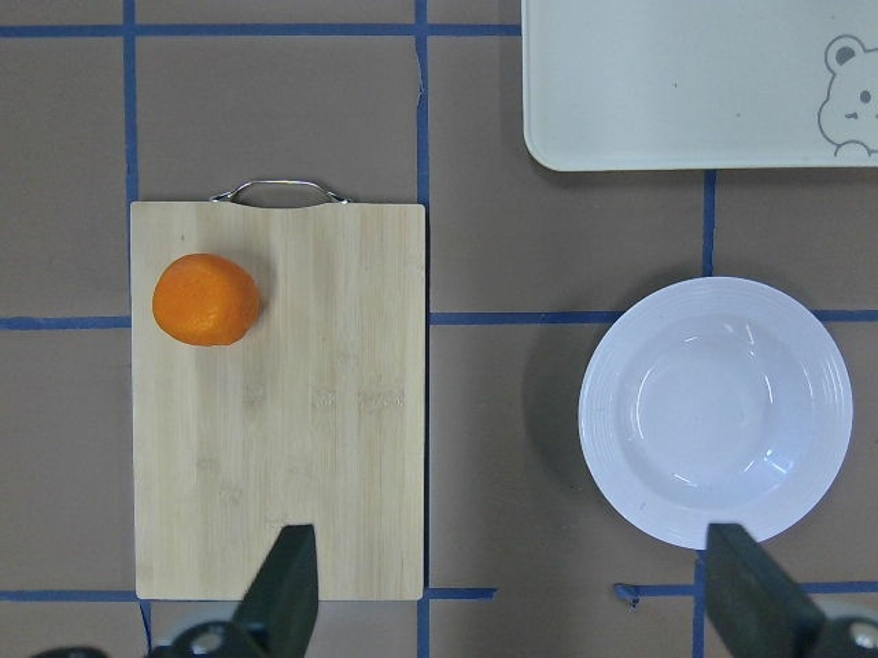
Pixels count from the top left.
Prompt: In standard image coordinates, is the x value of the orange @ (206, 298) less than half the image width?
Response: Yes

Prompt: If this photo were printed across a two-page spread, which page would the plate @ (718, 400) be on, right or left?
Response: Right

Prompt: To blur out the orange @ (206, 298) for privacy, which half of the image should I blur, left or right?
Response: Left

